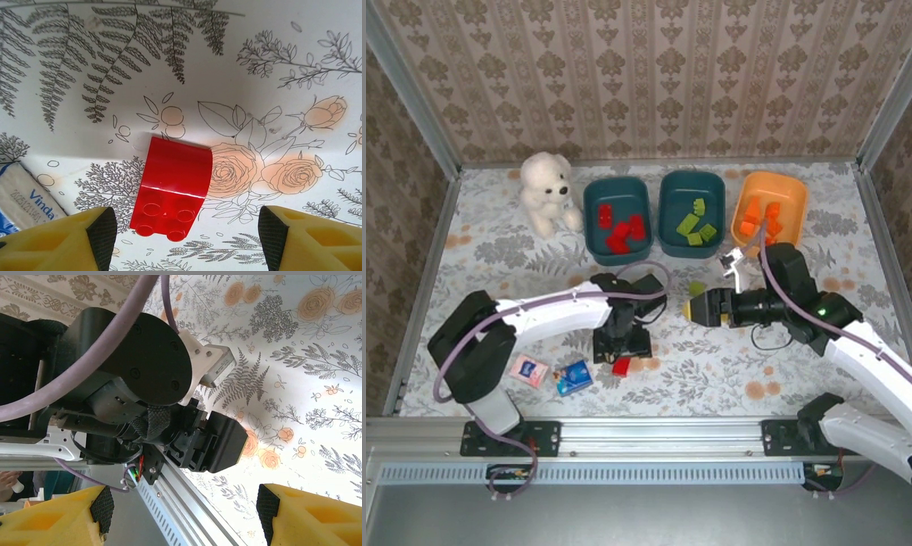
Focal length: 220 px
Tell me the distance from the camera to the surface at (93, 68). In meters, please.
=> 0.09 m
What's the depth to the red lego at (171, 195) (meters)?
=> 0.10 m
Is it the case that the surface at (238, 58) lies farther from the camera than the surface at (136, 213)? Write 1 for yes and 0 for no.
=> 0
I'd like the distance from the camera to the surface at (310, 118). In meters, please.
=> 0.10 m
How much distance separates the camera from the surface at (313, 37) (meters)?
=> 0.09 m
What distance separates the surface at (100, 123) from the camera (meters)?
=> 0.10 m
Tell me how far into the scene the surface at (147, 161) sits, measured from the camera. In meters, please.
=> 0.10 m
